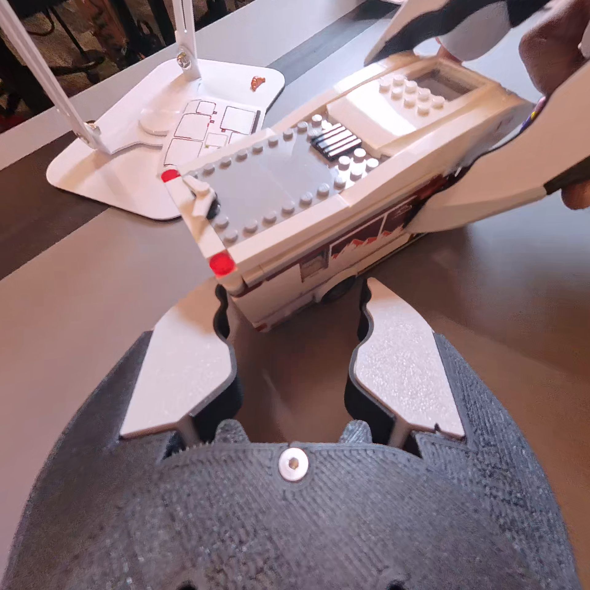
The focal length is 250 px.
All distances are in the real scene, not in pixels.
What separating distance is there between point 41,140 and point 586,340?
49.3 centimetres

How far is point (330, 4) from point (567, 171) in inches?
17.45

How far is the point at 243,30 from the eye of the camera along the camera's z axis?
0.331 metres

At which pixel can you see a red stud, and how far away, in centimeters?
(221,263), 8.6 centimeters

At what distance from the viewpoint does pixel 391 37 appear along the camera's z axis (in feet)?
0.406

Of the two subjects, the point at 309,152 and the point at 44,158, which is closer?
the point at 309,152

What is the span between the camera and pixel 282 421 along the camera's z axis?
13.7 cm

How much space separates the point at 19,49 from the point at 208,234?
8.05 inches

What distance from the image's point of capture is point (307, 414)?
0.138m

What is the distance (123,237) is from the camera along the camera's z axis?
7.90 inches

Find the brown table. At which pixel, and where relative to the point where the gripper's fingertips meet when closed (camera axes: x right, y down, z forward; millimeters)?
(96,303), offset (-142, 15, 33)

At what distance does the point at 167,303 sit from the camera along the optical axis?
173 millimetres

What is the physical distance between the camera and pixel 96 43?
6.294 ft

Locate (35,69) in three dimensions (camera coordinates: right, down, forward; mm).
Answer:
(-175, -152, 167)

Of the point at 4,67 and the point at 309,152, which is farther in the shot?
the point at 4,67

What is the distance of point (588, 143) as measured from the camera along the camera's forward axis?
83 mm

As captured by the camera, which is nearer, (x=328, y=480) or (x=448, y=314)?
(x=328, y=480)

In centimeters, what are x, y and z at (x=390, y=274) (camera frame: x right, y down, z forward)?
(6.5, -1.4, 16.9)

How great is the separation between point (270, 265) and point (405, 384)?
6.0 centimetres
